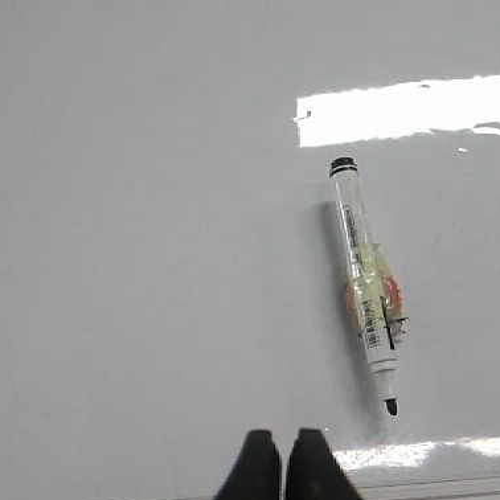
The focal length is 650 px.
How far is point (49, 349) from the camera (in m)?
0.342
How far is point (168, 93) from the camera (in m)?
0.393
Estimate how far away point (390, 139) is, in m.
0.387
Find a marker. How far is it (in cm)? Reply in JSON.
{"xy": [372, 294], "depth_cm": 33.1}
